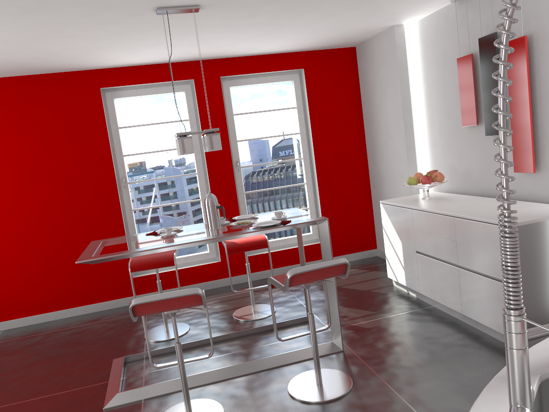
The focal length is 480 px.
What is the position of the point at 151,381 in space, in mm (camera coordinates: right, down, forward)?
(-884, 1263, 3431)

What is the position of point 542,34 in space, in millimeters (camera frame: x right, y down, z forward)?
(1891, -1213, 3357)

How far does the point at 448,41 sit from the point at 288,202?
99.6 inches

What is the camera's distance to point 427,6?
4.24 meters

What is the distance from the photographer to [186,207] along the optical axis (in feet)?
18.2

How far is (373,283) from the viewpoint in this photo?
498 centimetres

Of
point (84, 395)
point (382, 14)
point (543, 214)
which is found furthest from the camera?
point (382, 14)

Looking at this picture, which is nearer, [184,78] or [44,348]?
[44,348]

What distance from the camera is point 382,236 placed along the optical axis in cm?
586

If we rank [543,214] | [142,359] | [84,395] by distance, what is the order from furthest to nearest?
[142,359], [84,395], [543,214]

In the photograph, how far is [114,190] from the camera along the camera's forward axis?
17.1ft

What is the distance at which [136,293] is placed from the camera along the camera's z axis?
5374 mm

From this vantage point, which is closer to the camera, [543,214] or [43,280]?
[543,214]

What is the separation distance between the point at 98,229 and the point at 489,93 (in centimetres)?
408

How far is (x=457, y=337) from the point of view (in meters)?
3.48

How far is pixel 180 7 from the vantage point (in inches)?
131

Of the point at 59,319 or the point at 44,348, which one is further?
the point at 59,319

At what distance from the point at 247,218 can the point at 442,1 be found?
256 centimetres

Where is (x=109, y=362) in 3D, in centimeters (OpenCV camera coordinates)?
(-134, 127, 386)

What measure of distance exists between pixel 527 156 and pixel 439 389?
6.20 ft

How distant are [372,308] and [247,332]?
1.14 meters

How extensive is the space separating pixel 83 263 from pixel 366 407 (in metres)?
1.94

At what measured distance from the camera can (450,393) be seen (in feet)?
9.10
